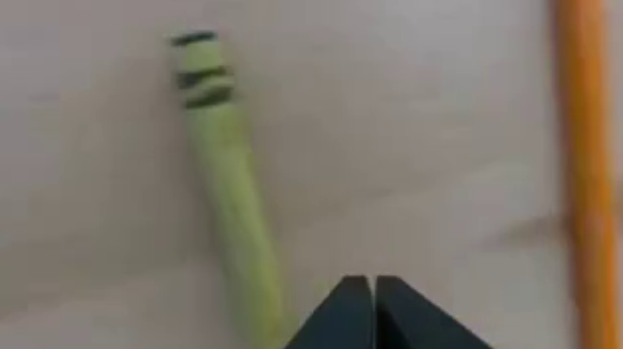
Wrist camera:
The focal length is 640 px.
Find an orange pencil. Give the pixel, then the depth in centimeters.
(582, 116), 13.4 centimetres
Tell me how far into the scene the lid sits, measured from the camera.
I can't spot any lid.
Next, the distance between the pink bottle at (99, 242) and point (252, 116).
I can't find the pink bottle in this picture.
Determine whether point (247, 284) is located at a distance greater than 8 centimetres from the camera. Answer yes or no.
Yes.
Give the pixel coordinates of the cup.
I can't spot any cup.
